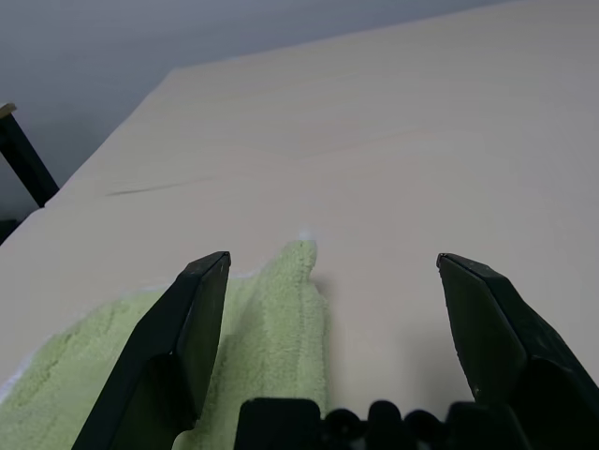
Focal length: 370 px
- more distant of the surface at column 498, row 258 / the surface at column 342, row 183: the surface at column 342, row 183
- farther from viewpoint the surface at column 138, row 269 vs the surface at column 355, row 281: the surface at column 138, row 269
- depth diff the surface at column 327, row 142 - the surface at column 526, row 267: 16.5 cm
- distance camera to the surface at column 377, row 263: 21.1 cm
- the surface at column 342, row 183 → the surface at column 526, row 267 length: 14.2 cm
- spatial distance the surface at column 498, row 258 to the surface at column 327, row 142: 20.4 cm
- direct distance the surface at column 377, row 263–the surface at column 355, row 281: 1.9 cm
